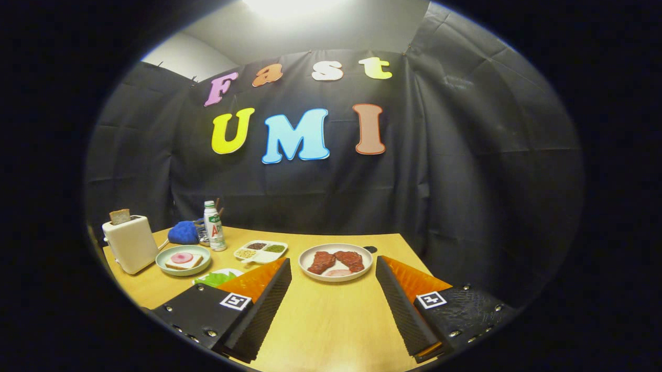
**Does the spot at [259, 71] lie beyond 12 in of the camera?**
Yes.

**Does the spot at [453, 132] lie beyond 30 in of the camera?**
No.

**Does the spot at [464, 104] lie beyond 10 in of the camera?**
Yes.

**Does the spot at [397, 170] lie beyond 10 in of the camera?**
Yes.

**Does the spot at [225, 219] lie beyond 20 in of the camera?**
Yes.

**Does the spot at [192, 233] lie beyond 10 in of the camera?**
Yes.

